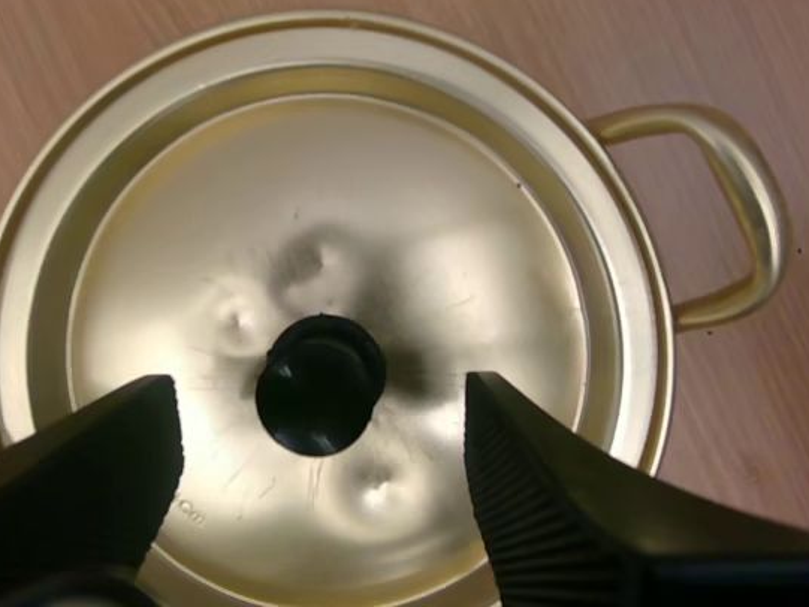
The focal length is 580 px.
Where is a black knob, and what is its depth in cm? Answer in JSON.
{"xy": [323, 383], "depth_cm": 11.8}
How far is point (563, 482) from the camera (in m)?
0.07
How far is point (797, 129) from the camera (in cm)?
20.7
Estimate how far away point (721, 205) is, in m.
0.21
